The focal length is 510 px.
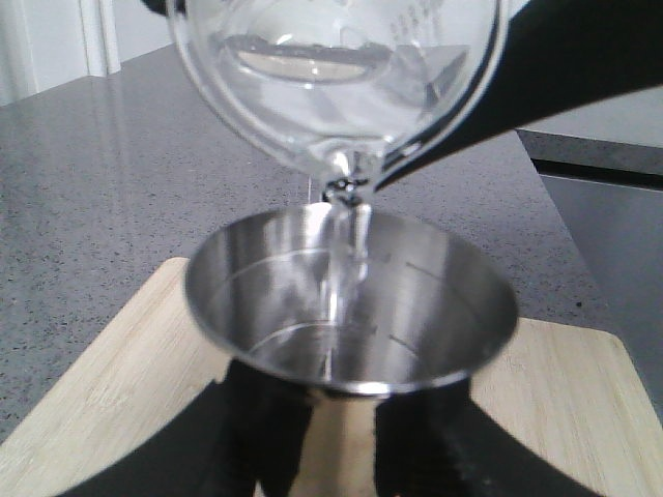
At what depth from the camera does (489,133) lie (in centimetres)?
9.1

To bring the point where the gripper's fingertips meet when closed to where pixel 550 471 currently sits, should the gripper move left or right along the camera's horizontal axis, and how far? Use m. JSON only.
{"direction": "right", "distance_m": 0.030}

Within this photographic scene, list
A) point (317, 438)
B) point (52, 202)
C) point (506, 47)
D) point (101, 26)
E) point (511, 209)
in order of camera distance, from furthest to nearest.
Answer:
point (101, 26)
point (511, 209)
point (52, 202)
point (506, 47)
point (317, 438)

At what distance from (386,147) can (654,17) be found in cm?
4.3

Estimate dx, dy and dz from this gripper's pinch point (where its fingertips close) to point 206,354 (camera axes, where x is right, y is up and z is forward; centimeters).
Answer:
(-6.2, -3.0, 14.0)

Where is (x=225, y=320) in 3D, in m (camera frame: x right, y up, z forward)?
(-0.017, -0.015, 0.084)

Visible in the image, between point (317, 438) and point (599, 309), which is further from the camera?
point (599, 309)

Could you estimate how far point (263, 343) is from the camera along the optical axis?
9.2 cm

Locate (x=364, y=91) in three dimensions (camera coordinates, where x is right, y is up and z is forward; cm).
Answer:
(0.5, 2.1, 7.8)

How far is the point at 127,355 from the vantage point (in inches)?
9.91

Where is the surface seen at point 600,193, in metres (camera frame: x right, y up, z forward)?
(0.383, 0.050, 0.735)

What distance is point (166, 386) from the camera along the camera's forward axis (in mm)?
236

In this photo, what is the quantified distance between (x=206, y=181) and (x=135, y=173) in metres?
0.067

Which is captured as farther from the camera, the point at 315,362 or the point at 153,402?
the point at 153,402

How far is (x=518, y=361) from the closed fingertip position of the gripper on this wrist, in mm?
187

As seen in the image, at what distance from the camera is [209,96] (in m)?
0.076

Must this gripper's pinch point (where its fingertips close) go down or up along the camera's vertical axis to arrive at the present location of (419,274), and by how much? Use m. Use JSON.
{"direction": "up", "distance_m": 0.025}

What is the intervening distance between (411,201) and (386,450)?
1.371 ft

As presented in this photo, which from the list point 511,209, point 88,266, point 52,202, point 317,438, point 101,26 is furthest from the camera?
point 101,26

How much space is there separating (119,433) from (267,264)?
165 mm

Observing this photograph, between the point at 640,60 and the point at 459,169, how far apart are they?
1.607ft

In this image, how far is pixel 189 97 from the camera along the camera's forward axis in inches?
27.85

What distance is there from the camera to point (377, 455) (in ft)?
0.219

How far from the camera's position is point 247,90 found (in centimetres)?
7.5

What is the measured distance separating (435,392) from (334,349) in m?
0.028

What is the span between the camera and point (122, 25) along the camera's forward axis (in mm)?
843

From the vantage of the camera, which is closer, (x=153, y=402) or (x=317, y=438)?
(x=317, y=438)
